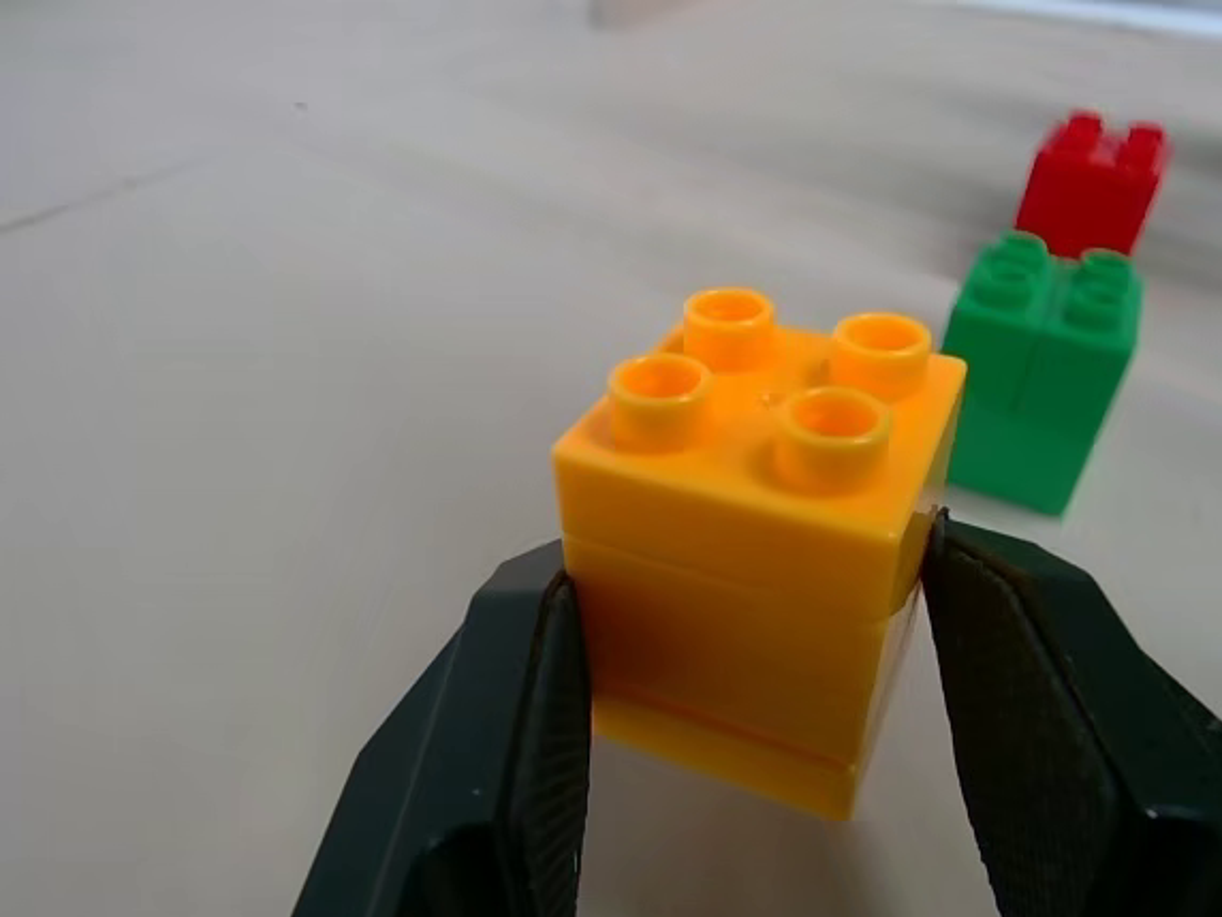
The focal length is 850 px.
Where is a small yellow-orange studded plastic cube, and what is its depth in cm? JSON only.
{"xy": [753, 475], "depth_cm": 7.8}
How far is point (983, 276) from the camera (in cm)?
14.9
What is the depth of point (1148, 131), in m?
0.214
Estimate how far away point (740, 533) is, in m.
0.076
